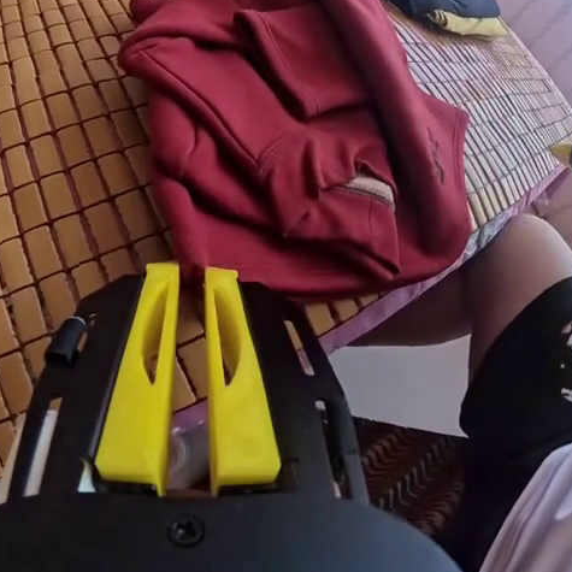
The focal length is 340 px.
The surface at [55, 84] farther than the surface at [82, 411] by?
=> about 173 mm
How far away from the viewer does the surface at [46, 12] sit?
=> about 252 mm
Work out which of the surface at [27, 47] and the surface at [135, 469] is closer to the camera.
=> the surface at [135, 469]
Please report the distance between the lens and the surface at [198, 355].
=> about 229 mm
is the camera less than 300 mm away from the surface at [478, 265]
True or false?
=> false
